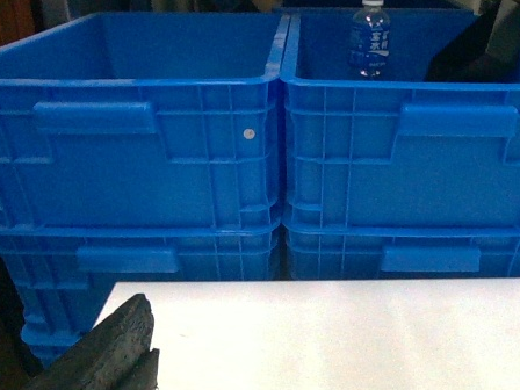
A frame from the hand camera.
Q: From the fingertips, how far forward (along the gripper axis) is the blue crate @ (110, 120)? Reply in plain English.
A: The approach depth from the fingertips to the blue crate @ (110, 120) is about 30.9 cm.
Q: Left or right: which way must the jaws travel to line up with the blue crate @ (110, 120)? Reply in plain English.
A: The blue crate @ (110, 120) is positioned to the gripper's left.
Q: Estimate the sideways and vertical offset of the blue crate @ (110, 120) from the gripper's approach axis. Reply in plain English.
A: To line the gripper up with the blue crate @ (110, 120) in its own frame, it should move 17.5 cm left and 7.2 cm down.
